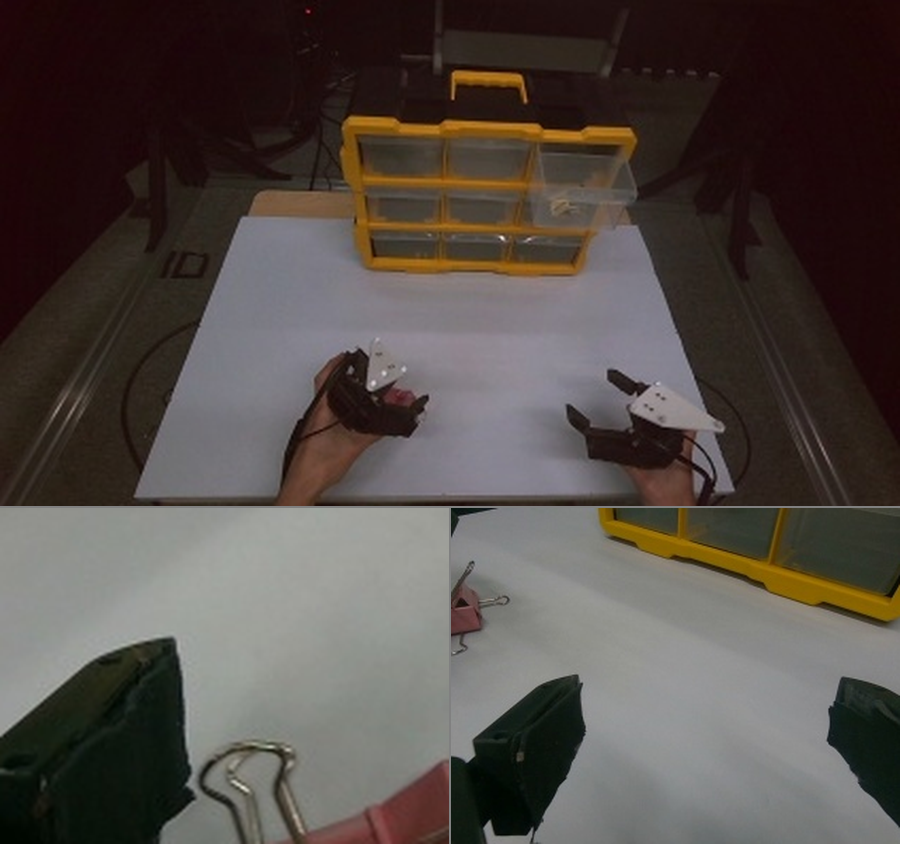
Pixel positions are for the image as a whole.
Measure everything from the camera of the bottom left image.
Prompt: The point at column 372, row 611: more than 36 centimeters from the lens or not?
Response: No.

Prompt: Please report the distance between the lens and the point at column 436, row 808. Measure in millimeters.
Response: Around 132 millimeters.

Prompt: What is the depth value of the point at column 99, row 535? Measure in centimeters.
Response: 22.2 centimeters, roughly.

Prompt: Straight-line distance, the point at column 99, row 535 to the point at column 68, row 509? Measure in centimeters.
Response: I'd say 1.8 centimeters.

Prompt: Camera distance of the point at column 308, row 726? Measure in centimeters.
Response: Somewhere near 17.1 centimeters.

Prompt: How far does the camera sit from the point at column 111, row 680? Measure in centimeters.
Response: 9.1 centimeters.

